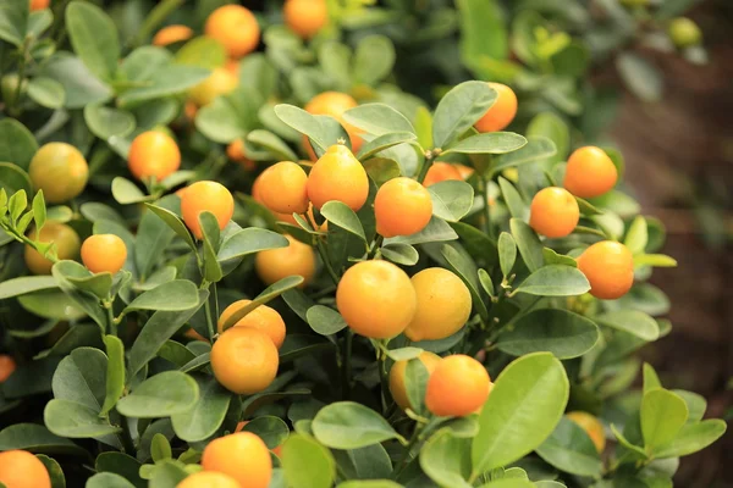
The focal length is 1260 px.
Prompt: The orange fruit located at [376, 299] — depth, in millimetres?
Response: 522 mm.

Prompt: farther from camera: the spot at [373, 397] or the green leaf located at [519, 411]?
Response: The spot at [373, 397].

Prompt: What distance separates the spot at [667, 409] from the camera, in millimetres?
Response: 617 mm.

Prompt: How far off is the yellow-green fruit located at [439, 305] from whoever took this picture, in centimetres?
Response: 56.2 cm.

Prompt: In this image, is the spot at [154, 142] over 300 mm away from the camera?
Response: Yes.

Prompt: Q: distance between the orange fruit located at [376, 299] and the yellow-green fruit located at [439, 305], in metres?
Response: 0.049 m.

